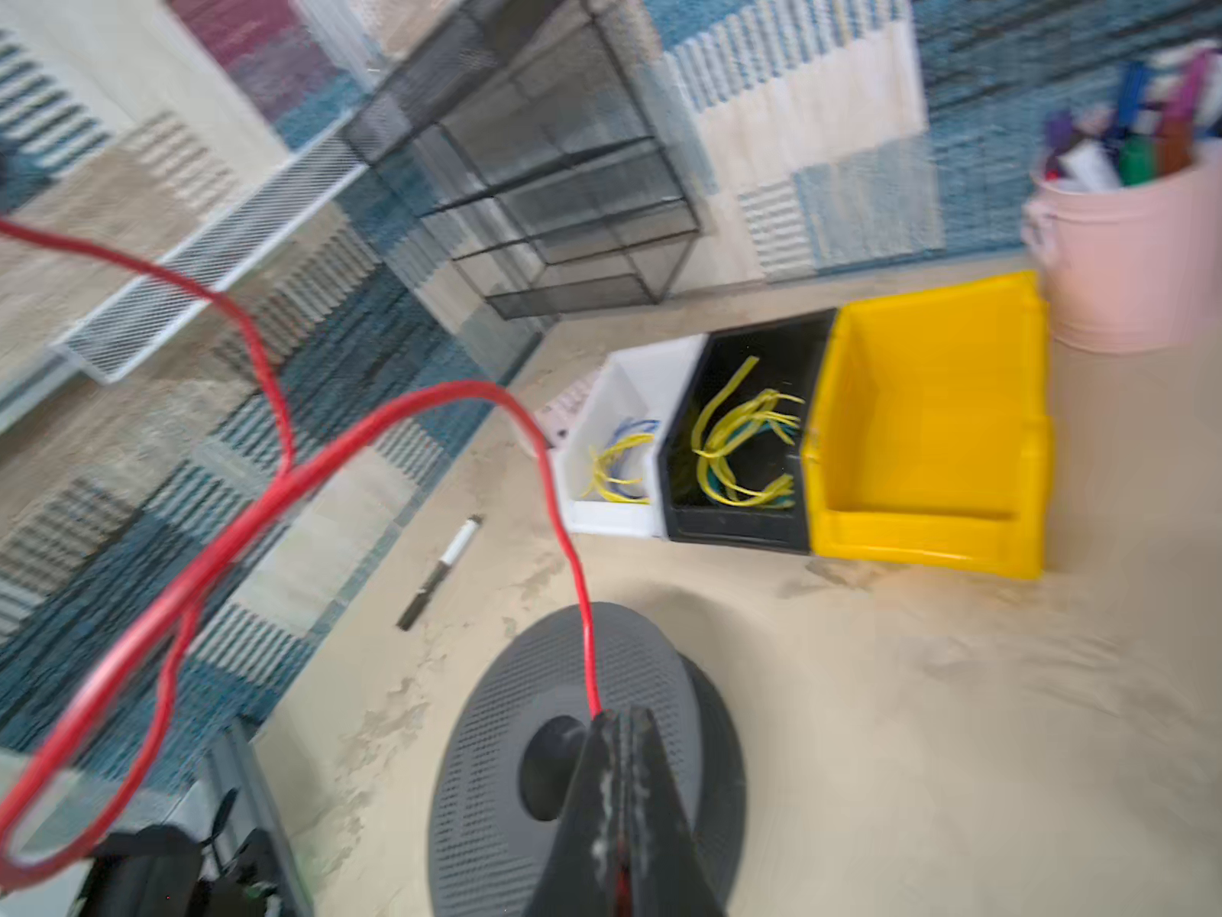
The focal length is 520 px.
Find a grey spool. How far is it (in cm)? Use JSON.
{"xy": [489, 842], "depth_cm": 30.8}
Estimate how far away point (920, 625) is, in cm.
31.4
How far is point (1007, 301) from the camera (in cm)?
33.7
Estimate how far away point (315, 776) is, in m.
0.530
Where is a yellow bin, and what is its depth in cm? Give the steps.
Location: (928, 437)
Endpoints: (926, 291), (926, 563)
Size in pixels = 563 - 291 = 272 px
True size ≈ 18.1 cm
Distance from the camera = focal length · true size / size in pixels = 520 · 18.1 / 272 = 34.6 cm
